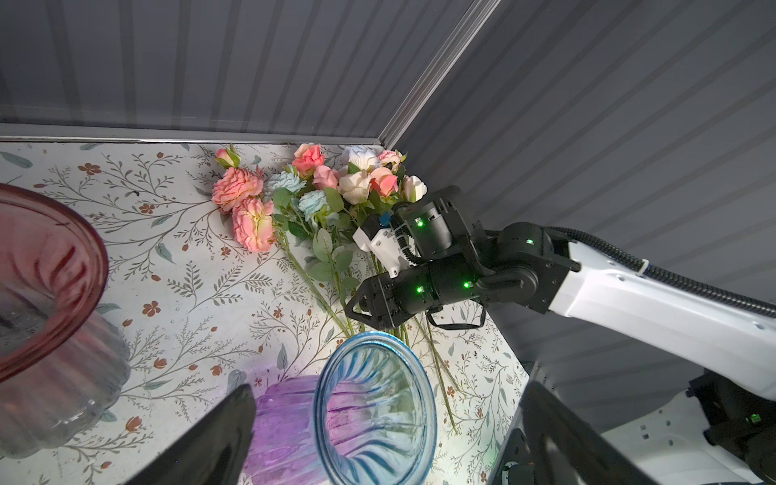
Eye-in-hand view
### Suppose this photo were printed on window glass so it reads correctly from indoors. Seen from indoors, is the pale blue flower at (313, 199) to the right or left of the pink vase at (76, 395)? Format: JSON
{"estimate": "right"}

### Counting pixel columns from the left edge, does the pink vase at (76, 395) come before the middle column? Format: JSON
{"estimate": "yes"}

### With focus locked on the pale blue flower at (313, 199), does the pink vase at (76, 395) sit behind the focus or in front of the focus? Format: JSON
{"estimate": "in front of the focus"}

